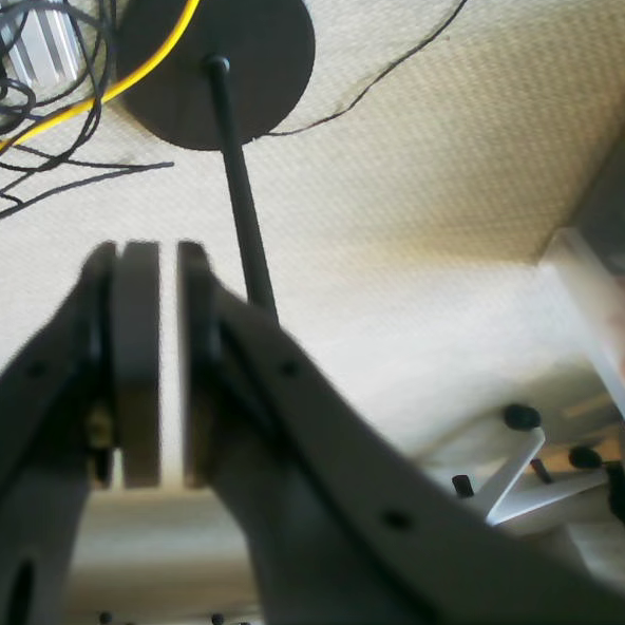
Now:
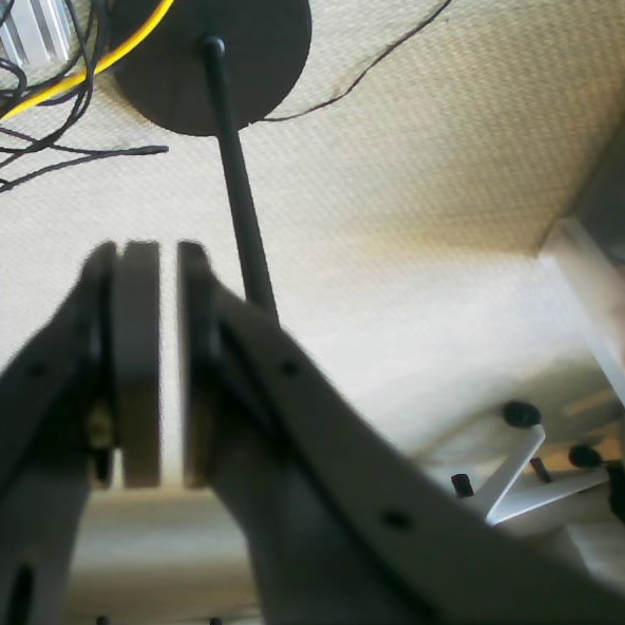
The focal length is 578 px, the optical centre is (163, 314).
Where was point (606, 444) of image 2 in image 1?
[606, 446]
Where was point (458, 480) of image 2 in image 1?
[459, 481]
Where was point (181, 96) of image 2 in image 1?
[186, 112]
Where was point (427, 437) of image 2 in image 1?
[428, 439]
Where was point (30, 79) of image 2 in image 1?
[38, 96]
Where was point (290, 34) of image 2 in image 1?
[294, 52]
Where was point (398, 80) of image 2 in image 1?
[400, 95]
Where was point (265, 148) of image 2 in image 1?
[269, 161]
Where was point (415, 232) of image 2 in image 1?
[417, 241]
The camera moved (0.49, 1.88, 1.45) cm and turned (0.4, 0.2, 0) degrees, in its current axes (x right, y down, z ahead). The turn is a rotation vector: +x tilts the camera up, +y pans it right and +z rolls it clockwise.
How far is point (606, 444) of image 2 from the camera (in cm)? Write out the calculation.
In image 1: (606, 446)
Lens distortion: small
With the camera's turn undone = (606, 446) rotated by (-0.4, -0.2, 0) degrees = (604, 450)
Shift in y = 450 - 444 = 6 px, too small to triangulate
Depth by eye: about 154.7 cm
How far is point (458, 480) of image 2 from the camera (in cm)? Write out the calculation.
In image 1: (459, 481)
Lens distortion: small
With the camera's turn undone = (459, 481) rotated by (-0.4, -0.2, 0) degrees = (457, 485)
Shift in y = 485 - 480 = 5 px, too small to triangulate
Depth by eye: about 170.5 cm
